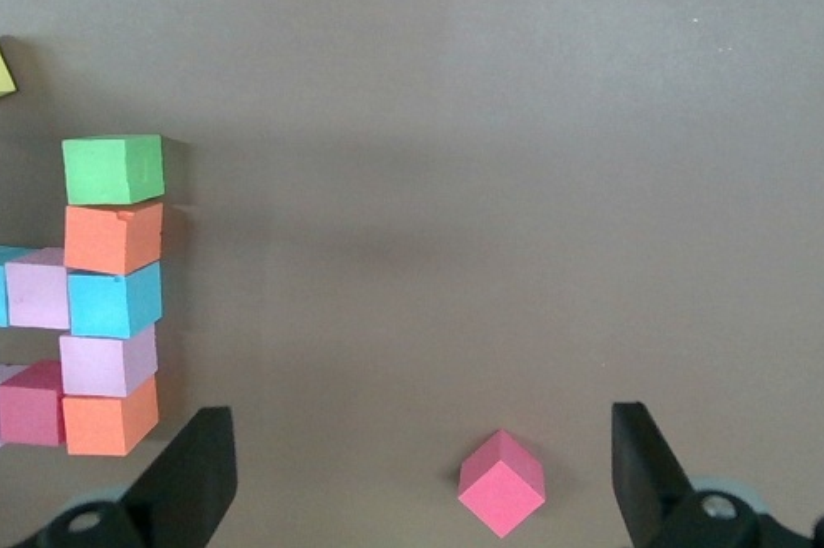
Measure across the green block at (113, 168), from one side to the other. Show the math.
Real size: about 6.0 cm
Edges: (112, 137), (115, 204)
Size in pixels = sqrt((115 - 112)^2 + (204 - 137)^2) = 67 px
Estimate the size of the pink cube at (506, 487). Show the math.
Real size: about 7.8 cm
Edges: (472, 454), (531, 512)
Size in pixels = sqrt((531 - 472)^2 + (512 - 454)^2) = 83 px
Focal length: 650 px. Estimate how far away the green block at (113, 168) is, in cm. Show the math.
Distance = focal length * real size / size in pixels = 650 * 6.0 / 67 = 58.2 cm
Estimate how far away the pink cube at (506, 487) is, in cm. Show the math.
Distance = focal length * real size / size in pixels = 650 * 7.8 / 83 = 61.1 cm
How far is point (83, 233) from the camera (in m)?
0.59
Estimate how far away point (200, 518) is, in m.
0.14
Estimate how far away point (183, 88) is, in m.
0.62
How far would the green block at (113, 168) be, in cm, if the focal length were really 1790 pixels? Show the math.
Distance = focal length * real size / size in pixels = 1790 * 6.0 / 67 = 160.3 cm
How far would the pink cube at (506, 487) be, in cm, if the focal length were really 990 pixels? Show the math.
Distance = focal length * real size / size in pixels = 990 * 7.8 / 83 = 93.0 cm
